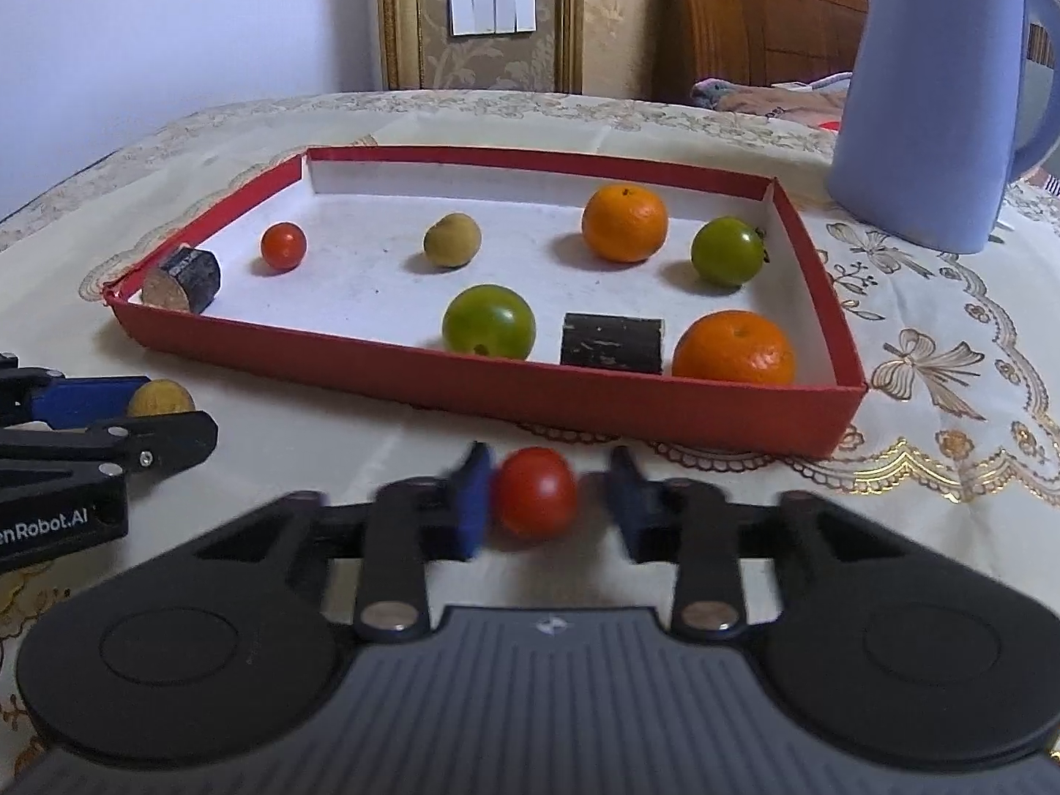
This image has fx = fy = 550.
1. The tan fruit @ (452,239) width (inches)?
1.2 inches, roughly.
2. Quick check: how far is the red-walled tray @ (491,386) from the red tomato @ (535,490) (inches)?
Roughly 2.1 inches in a straight line.
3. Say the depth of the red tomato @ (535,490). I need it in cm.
Looks like 12.7 centimeters.
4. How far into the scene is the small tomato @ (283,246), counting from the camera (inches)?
10.4 inches or so.
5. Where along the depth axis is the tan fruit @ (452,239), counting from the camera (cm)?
26.1 centimeters.
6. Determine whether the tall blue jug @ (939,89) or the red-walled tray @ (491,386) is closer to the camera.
The red-walled tray is closer.
